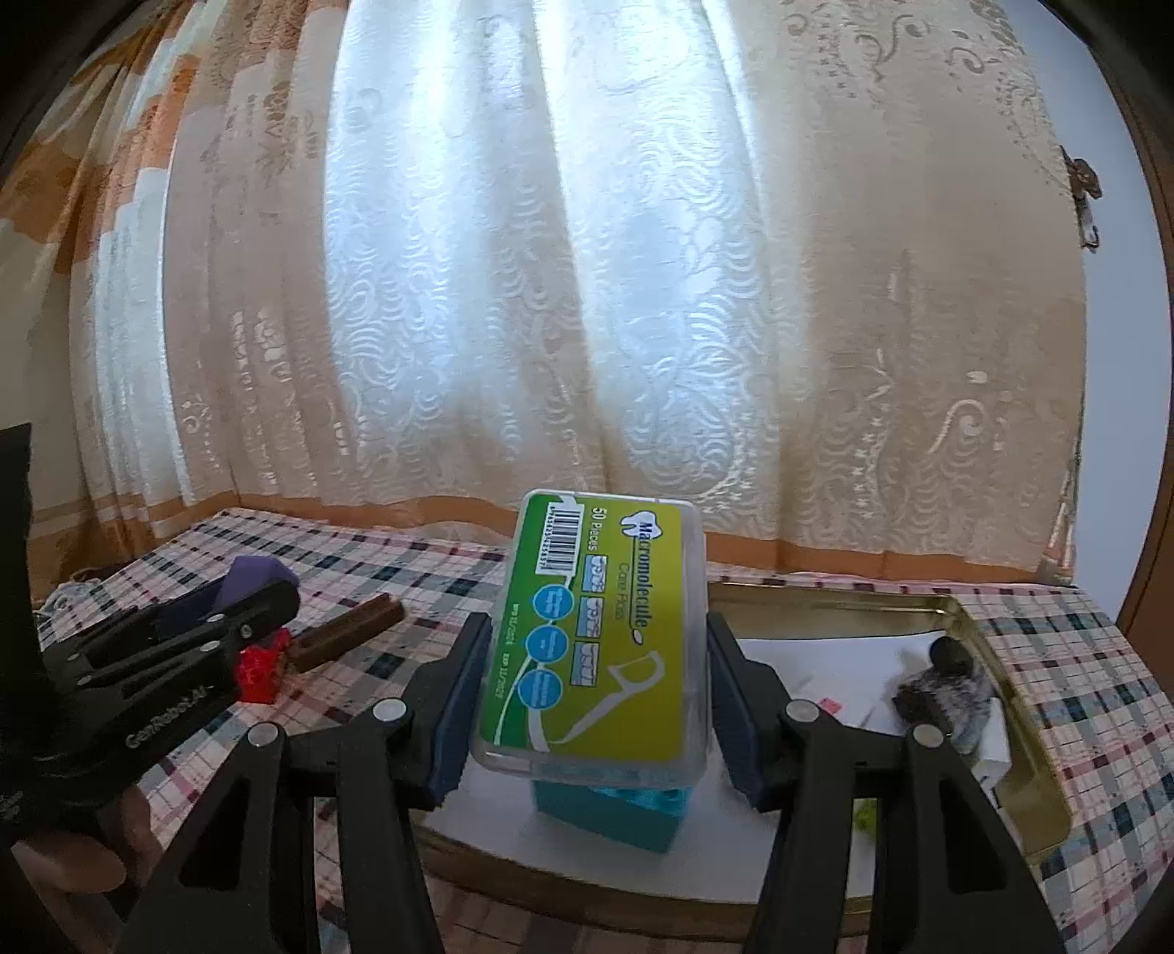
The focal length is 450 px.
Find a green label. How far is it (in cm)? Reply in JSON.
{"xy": [588, 657], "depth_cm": 9.3}
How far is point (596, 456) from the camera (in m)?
0.38
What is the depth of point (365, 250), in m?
0.35
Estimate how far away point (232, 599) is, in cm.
15.0
